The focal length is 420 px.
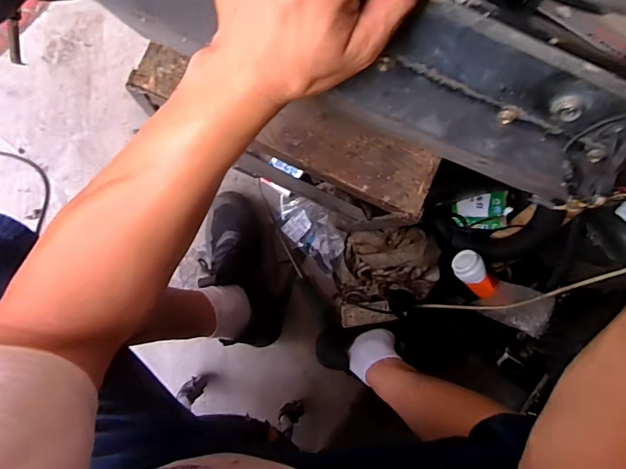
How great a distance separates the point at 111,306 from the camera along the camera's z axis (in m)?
0.282

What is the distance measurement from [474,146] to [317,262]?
55.1 cm

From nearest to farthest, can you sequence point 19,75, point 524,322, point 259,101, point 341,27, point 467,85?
point 341,27, point 259,101, point 467,85, point 19,75, point 524,322

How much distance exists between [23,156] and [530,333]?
3.346ft

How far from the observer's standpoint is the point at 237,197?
789 millimetres

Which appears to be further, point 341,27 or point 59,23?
point 59,23

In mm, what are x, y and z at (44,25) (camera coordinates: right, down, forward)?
(-475, -370, 752)

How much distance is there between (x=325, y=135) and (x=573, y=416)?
349mm

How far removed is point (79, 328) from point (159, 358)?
22.71 inches

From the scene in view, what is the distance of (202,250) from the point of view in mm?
811

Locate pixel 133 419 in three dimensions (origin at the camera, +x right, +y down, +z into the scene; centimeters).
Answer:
(-19.9, 20.6, 47.2)

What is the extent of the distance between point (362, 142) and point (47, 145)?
0.604 m

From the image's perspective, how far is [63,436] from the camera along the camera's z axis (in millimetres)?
242

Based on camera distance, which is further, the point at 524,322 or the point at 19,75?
the point at 524,322

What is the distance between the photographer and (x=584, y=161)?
1.074 ft

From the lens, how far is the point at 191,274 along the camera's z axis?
81.3cm

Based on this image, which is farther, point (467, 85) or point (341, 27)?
point (467, 85)

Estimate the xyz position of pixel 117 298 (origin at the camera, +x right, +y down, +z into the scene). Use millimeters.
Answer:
(-130, 42, 283)

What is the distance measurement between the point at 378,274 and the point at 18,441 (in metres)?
0.674

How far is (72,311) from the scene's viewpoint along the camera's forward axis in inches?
10.58

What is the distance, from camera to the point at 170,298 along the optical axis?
21.99 inches

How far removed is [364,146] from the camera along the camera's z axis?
481 mm

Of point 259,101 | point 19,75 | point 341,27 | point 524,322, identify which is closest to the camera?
point 341,27
